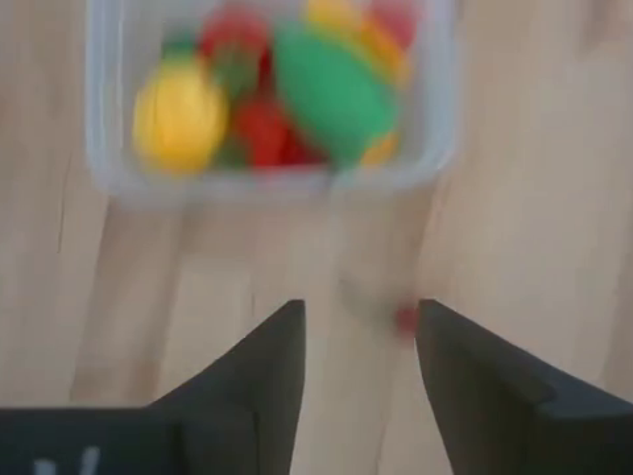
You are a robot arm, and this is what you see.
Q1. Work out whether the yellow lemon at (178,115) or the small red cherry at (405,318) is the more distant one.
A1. The small red cherry.

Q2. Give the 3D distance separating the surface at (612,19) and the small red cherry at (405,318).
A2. 20.9 cm.

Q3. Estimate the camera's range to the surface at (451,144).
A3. 24.3 cm.

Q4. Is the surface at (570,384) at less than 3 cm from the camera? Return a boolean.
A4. False

